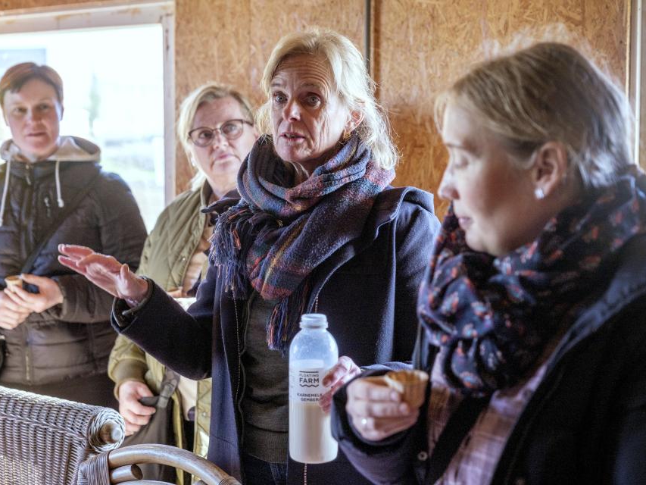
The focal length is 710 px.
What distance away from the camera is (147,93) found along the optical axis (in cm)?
331

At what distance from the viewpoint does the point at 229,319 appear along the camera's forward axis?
1.57 meters

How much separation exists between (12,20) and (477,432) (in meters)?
3.23

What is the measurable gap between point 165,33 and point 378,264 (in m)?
2.04

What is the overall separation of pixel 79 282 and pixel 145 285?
3.20 ft

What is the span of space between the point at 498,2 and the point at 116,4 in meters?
1.70

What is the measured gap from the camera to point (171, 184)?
10.3 ft

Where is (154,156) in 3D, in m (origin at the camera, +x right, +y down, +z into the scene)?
(-0.80, -0.41, 3.34)

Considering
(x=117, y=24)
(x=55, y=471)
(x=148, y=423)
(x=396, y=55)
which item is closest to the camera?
(x=55, y=471)

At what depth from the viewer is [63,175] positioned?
99.7 inches

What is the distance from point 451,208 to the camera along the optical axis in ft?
3.49

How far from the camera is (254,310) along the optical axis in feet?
5.19

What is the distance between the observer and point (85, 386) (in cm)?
250

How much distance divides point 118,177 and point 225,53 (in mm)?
706

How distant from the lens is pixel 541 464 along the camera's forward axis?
0.89 m

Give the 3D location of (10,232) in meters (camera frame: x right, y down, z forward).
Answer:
(-1.10, -0.04, 2.46)

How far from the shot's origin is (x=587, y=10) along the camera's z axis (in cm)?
224

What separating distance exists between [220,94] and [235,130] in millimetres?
136

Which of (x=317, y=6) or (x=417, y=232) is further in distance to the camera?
(x=317, y=6)

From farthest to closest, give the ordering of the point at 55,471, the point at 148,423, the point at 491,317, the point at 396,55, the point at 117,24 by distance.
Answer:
the point at 117,24 > the point at 396,55 > the point at 148,423 > the point at 55,471 > the point at 491,317

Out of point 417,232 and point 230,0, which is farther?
point 230,0

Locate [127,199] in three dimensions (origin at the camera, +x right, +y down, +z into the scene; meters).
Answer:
(-0.71, -0.16, 2.55)

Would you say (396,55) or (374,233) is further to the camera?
(396,55)
